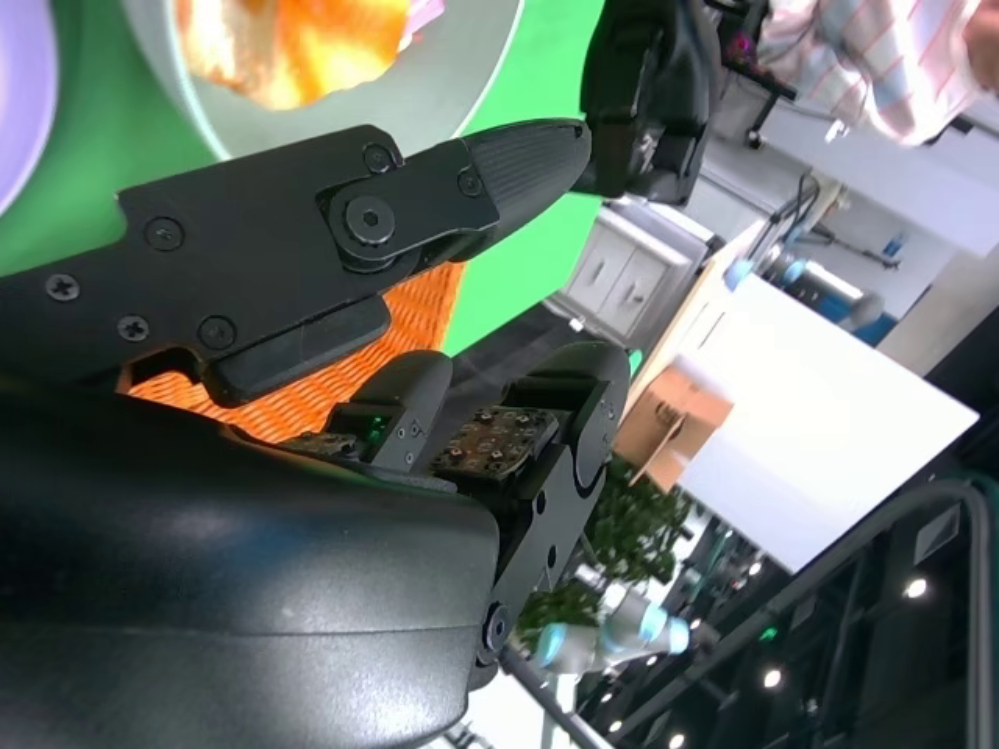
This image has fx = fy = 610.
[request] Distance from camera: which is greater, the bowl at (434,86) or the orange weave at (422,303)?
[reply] orange weave
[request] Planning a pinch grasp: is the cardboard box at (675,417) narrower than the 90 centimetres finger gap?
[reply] Yes
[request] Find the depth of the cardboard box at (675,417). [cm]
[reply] 234.6
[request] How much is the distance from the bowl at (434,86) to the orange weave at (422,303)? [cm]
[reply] 18.5
